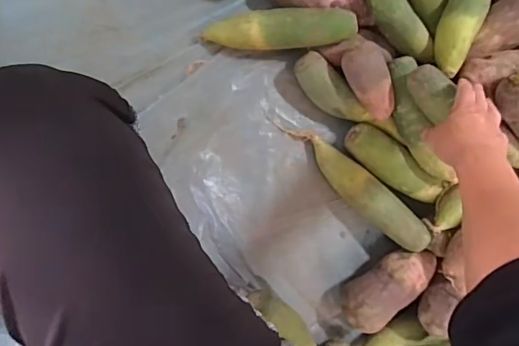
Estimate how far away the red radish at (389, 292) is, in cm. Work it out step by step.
Edges: (346, 319), (435, 256)
Physical size ≈ 16.6 cm
Apparent size = √((435 - 346)² + (319 - 256)²) = 109 px
Focal length ≈ 460 px
Distance from the camera = focal length × physical size / apparent size = 460 × 16.6 / 109 = 70.1 cm
